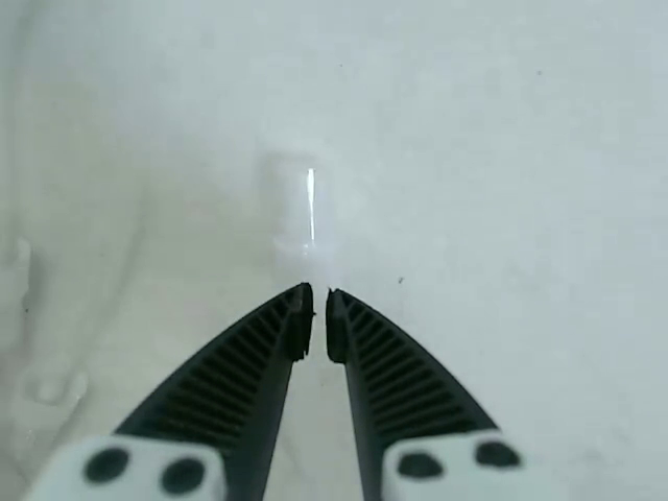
<question>I'd like the distance from the camera to the spot at pixel (636, 407).</question>
<answer>About 0.179 m</answer>
<question>is the spot at pixel (462, 485) behind the spot at pixel (528, 200) depth-wise</question>
<answer>No</answer>
<question>From the camera's viewpoint, is the spot at pixel (89, 192) closer in than the spot at pixel (613, 424)?</question>
<answer>Yes</answer>
<question>How far does the spot at pixel (31, 95) lie from the point of view of this shot?</question>
<answer>About 0.146 m</answer>
<question>What is the distance between the camera and the spot at pixel (493, 119)?</question>
<answer>About 0.144 m</answer>
